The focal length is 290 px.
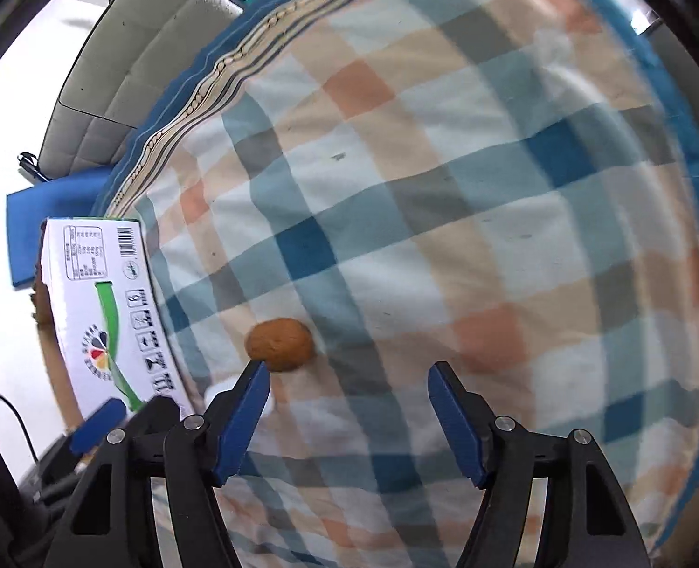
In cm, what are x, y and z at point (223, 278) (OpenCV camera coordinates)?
(-8.7, -0.4, 18.6)

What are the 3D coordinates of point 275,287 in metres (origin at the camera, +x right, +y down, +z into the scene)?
(-0.044, 0.002, 0.169)

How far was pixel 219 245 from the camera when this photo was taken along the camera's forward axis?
0.601ft

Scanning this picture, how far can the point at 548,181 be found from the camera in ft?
0.340

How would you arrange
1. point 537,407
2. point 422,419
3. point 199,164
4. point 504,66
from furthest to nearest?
point 199,164
point 422,419
point 537,407
point 504,66

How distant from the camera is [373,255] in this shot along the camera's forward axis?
0.470 feet

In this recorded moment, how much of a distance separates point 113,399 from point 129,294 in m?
0.091

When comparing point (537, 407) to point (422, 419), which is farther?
point (422, 419)

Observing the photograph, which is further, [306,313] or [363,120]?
[306,313]

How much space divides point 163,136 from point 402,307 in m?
0.246

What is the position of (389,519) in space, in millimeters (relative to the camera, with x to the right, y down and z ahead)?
(30, 174, 158)

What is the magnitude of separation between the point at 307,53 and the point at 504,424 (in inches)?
7.90

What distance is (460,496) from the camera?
137mm

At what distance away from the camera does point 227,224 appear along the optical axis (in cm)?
17.9

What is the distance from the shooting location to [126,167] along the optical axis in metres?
0.227

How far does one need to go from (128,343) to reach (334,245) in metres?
0.181

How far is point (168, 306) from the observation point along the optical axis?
21.2 centimetres

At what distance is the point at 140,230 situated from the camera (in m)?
0.223

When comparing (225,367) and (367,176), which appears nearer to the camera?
(367,176)

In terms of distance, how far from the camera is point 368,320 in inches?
5.87

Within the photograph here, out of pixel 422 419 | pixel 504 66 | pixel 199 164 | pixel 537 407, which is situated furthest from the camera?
pixel 199 164

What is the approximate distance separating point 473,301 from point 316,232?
8.9cm

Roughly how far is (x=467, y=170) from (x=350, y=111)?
69 millimetres
